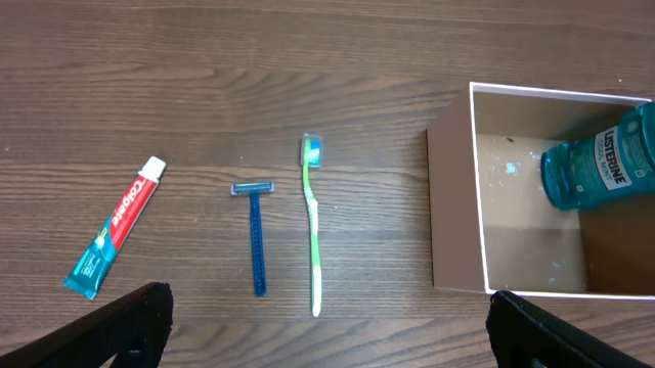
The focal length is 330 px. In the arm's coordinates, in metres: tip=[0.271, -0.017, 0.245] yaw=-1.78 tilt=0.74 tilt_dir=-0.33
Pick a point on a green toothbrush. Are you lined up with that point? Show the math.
Green toothbrush: pixel (312, 141)
Where the gripper would land if lowered straight down: (299, 286)
Gap right in the picture ≈ 0.009 m
Gap up in the picture ≈ 0.153 m
Picture right, in the arm's axes = (cos(yaw), sin(yaw)) = (cos(-1.78), sin(-1.78)) = (-0.208, -0.978)
Picture up, in the arm's axes = (-sin(yaw), cos(yaw)) = (0.978, -0.208)
Move = gap right × picture right + gap up × picture up = 0.009 × (-0.208, -0.978) + 0.153 × (0.978, -0.208) = (0.148, -0.041) m
Target = tip + move = (0.271, -0.017) + (0.148, -0.041) = (0.419, -0.058) m
Length of the move = √(0.148² + (-0.041)²) = 0.154 m
Lined up (within 0.02 m)? 0.154 ≥ 0.02, so no
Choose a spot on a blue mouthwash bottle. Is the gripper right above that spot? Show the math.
Blue mouthwash bottle: pixel (597, 168)
Where the gripper would land if lowered straight down: (299, 286)
Gap right in the picture ≈ 0.289 m
Gap up in the picture ≈ 0.114 m
Picture right, in the arm's axes = (cos(yaw), sin(yaw)) = (cos(-1.78), sin(-1.78)) = (-0.208, -0.978)
Picture up, in the arm's axes = (-sin(yaw), cos(yaw)) = (0.978, -0.208)
Move = gap right × picture right + gap up × picture up = 0.289 × (-0.208, -0.978) + 0.114 × (0.978, -0.208) = (0.051, -0.306) m
Target = tip + move = (0.271, -0.017) + (0.051, -0.306) = (0.322, -0.323) m
Length of the move = √(0.051² + (-0.306)²) = 0.310 m
Lined up (within 0.02 m)? 0.310 ≥ 0.02, so no
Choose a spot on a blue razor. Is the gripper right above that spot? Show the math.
Blue razor: pixel (249, 188)
Where the gripper would land if lowered straight down: (299, 286)
Gap right in the picture ≈ -0.054 m
Gap up in the picture ≈ 0.096 m
Picture right, in the arm's axes = (cos(yaw), sin(yaw)) = (cos(-1.78), sin(-1.78)) = (-0.208, -0.978)
Picture up, in the arm's axes = (-sin(yaw), cos(yaw)) = (0.978, -0.208)
Move = gap right × picture right + gap up × picture up = -0.054 × (-0.208, -0.978) + 0.096 × (0.978, -0.208) = (0.105, 0.033) m
Target = tip + move = (0.271, -0.017) + (0.105, 0.033) = (0.376, 0.016) m
Length of the move = √(0.105² + 0.033²) = 0.110 m
Lined up (within 0.02 m)? 0.110 ≥ 0.02, so no
